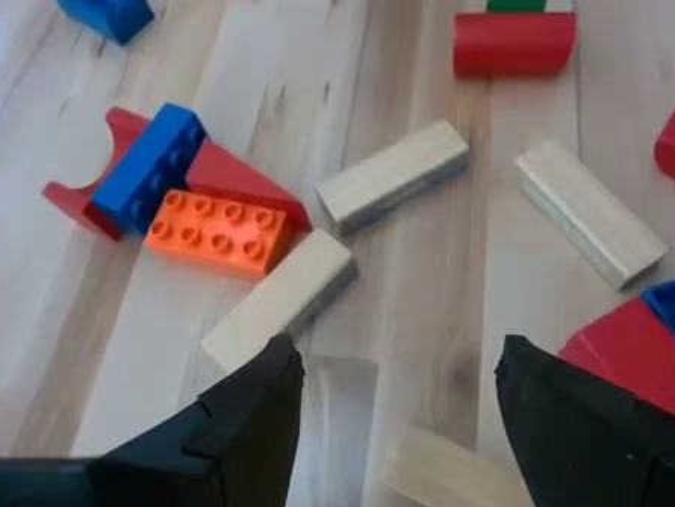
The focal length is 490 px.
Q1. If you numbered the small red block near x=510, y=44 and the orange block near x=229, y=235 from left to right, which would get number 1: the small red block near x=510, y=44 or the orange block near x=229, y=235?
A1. the orange block

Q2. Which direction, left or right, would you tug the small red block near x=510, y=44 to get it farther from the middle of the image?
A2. right

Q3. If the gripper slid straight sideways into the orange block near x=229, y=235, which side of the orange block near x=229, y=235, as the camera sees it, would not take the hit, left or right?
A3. left

